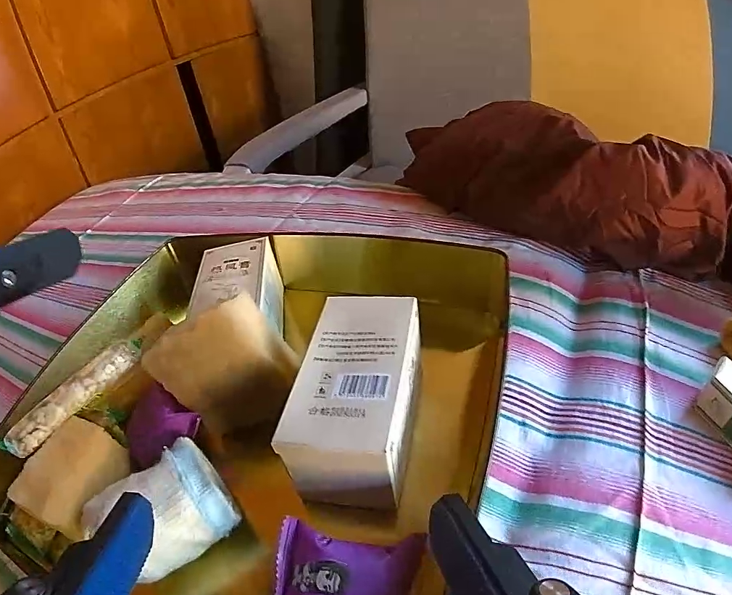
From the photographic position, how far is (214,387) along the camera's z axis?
0.725 feet

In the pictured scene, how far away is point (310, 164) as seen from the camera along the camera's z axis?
1.26 meters

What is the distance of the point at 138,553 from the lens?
0.09 m

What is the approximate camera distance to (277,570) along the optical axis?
0.15 meters

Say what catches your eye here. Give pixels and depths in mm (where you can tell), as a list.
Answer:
- purple packet (336, 585): 142 mm
- gold tin (499, 305)

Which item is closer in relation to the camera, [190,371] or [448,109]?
[190,371]

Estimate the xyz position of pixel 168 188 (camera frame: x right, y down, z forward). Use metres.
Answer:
(-0.288, -0.174, 0.613)

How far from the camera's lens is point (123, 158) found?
0.96 metres

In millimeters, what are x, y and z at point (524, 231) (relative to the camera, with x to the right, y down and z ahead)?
(137, -60, 367)

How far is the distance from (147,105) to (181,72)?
0.504ft

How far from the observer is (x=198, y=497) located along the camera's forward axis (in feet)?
0.56

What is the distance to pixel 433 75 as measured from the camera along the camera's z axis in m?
0.88

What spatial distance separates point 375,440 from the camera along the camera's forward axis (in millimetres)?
168

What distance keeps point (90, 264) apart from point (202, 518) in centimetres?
42.4

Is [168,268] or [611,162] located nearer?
[611,162]

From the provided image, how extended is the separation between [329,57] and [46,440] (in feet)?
3.62

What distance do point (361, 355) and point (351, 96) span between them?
2.912 ft

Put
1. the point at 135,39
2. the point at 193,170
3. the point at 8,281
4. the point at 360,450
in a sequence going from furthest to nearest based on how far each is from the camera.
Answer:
1. the point at 193,170
2. the point at 135,39
3. the point at 360,450
4. the point at 8,281
